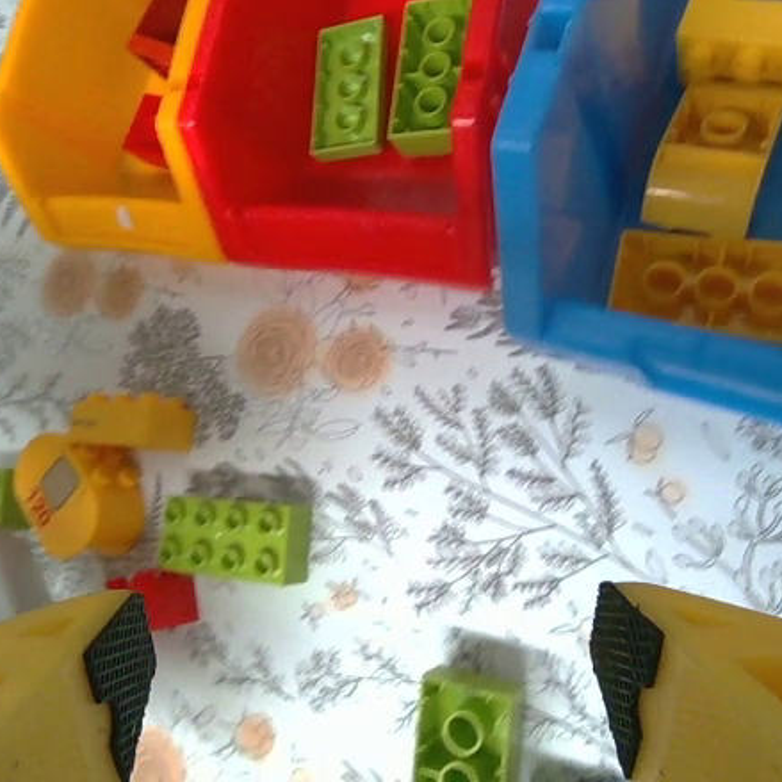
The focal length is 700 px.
Which of the small green brick at (234, 540) or the green lego at (351, 50) survives longer if the picture is cropped downward from its top?
=> The small green brick.
Swiping the small green brick at (234, 540) away from the gripper: right or left, from the camera's view?
=> Left.
To get the blue container at (594, 91) more centred, should the arm rotate the camera a bit right?
=> Yes.
